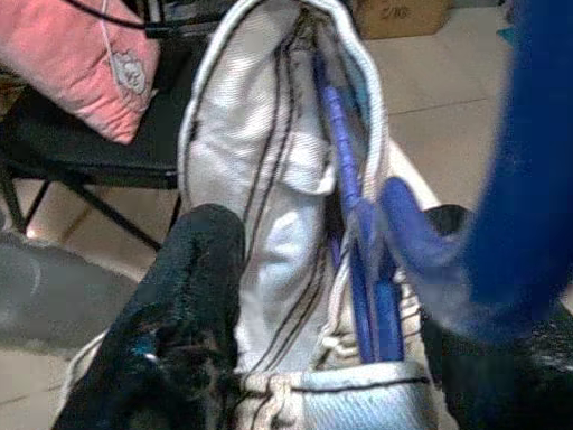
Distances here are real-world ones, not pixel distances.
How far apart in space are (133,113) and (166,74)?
0.13 metres

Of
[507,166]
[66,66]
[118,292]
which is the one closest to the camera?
[507,166]

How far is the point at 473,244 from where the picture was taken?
0.06m

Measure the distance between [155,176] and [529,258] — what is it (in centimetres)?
76.3

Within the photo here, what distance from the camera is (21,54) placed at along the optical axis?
26.03 inches

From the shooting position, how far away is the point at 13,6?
621 mm

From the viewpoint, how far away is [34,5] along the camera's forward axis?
637mm

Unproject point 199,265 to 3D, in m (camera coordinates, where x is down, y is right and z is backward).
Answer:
(0.008, -0.014, -0.074)

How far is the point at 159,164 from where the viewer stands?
0.78 meters

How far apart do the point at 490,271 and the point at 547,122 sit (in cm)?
2.2

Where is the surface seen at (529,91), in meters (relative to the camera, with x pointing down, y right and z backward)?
(-0.018, 0.035, -0.063)

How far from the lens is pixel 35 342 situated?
0.39 metres

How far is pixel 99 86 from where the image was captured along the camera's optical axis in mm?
749

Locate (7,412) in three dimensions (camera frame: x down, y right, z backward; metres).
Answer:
(0.391, -0.554, -0.932)

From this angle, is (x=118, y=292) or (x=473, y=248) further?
(x=118, y=292)

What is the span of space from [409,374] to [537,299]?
0.077 ft

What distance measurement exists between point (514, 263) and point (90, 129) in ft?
2.84

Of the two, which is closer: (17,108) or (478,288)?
(478,288)

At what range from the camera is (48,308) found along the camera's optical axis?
0.39 metres

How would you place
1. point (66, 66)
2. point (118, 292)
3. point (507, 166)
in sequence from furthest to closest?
point (66, 66), point (118, 292), point (507, 166)

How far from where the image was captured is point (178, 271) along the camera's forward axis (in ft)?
0.24

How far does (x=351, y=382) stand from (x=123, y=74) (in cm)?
80.8

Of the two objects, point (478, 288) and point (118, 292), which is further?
point (118, 292)
